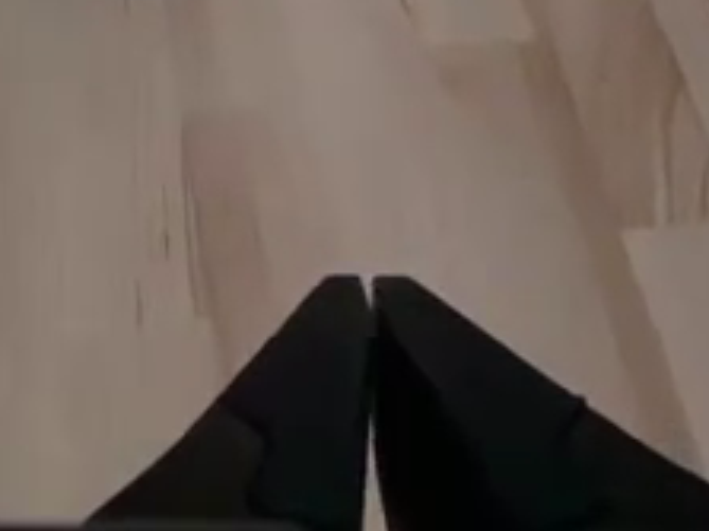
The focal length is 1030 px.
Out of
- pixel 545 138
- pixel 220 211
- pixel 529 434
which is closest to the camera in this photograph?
pixel 529 434

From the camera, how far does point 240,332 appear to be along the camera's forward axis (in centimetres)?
31.0

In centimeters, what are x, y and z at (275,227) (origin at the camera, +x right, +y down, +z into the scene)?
(-2.6, -1.3, 32.6)

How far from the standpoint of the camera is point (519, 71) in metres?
0.367

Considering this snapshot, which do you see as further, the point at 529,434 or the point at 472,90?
the point at 472,90

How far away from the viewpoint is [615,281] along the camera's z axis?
340 millimetres

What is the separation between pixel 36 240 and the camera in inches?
12.19

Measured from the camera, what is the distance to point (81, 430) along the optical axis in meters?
0.290

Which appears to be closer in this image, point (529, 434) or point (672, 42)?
point (529, 434)

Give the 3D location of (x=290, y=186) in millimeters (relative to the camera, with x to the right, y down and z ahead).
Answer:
(-21, -26, 332)

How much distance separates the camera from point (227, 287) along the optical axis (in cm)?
31.5

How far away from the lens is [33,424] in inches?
11.35

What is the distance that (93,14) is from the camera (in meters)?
0.345

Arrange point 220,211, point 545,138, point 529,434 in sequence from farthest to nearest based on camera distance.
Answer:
point 545,138 → point 220,211 → point 529,434

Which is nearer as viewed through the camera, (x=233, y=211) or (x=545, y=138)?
(x=233, y=211)

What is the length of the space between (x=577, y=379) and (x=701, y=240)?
7.1 centimetres

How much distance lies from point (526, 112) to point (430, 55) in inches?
1.54

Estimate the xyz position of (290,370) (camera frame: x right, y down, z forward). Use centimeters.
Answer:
(-0.5, 0.8, 8.2)

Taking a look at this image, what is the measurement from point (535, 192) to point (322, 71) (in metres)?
0.083

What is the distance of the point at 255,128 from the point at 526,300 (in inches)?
4.07

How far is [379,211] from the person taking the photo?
335 millimetres

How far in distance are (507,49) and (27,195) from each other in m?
0.176
